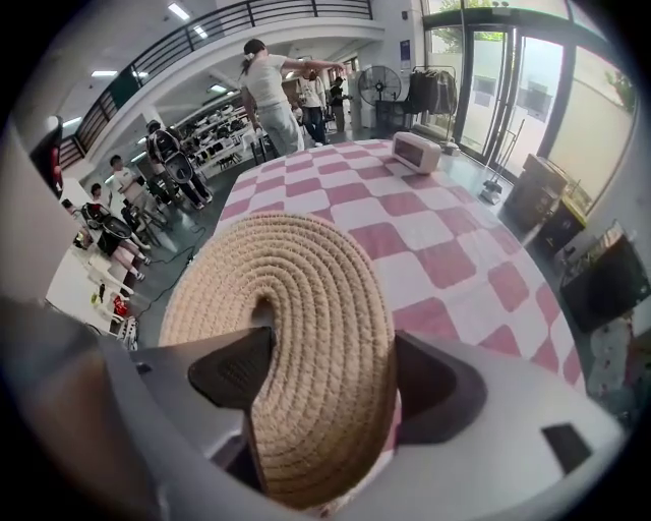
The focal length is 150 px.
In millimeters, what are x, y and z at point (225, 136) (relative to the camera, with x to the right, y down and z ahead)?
(-2364, -2702, 2510)

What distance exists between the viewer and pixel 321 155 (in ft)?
1.415

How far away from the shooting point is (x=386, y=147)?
425 millimetres

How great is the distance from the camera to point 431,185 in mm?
275

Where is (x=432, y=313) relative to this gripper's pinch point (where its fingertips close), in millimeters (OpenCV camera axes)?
(121, 11, 38)

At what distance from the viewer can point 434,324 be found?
13.8 centimetres

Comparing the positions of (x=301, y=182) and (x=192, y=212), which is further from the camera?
(x=192, y=212)

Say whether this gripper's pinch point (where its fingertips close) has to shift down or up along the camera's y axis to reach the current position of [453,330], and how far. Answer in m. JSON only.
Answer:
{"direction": "down", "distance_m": 0.028}

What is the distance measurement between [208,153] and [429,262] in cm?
495.9

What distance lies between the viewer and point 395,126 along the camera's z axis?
282.7 cm

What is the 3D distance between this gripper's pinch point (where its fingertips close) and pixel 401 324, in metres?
0.094

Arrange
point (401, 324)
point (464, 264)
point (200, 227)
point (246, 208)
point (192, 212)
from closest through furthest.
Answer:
point (401, 324) → point (464, 264) → point (246, 208) → point (200, 227) → point (192, 212)

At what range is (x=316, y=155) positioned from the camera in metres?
0.437

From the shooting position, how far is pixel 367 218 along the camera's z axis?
23.9cm

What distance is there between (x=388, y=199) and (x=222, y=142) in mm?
5030

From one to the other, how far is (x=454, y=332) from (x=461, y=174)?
2576 millimetres

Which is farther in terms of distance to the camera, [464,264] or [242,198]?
[242,198]

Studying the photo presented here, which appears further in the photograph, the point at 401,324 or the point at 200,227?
the point at 200,227

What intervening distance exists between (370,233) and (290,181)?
0.257m

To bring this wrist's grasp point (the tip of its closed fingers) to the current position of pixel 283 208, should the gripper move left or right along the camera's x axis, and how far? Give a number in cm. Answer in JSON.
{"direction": "left", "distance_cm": 8.6}

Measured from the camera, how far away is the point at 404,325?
5.68 inches

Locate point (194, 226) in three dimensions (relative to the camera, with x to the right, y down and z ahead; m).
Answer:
(-1.953, -0.432, 1.759)

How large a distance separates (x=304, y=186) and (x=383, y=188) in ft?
0.566

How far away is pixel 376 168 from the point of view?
33.6 centimetres

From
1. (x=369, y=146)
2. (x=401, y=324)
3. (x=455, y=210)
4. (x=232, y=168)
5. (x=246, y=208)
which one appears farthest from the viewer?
(x=232, y=168)

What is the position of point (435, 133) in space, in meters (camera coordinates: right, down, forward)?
(2.115, -2.447, 2.174)

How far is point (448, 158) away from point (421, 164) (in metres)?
2.806
